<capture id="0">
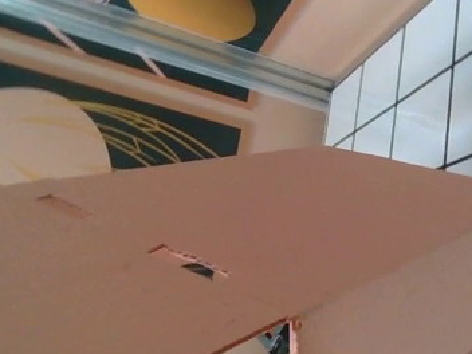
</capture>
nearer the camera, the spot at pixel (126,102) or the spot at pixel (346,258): The spot at pixel (346,258).
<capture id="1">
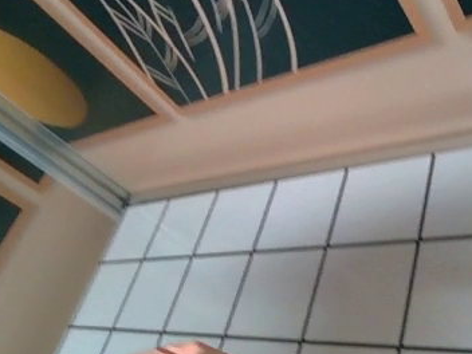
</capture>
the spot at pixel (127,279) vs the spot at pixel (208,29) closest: The spot at pixel (208,29).
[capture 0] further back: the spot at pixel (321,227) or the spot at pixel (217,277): The spot at pixel (321,227).
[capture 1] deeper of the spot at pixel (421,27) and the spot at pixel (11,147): The spot at pixel (11,147).
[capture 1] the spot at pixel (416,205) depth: 48.1 cm.
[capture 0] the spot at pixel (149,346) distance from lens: 7.2 cm.
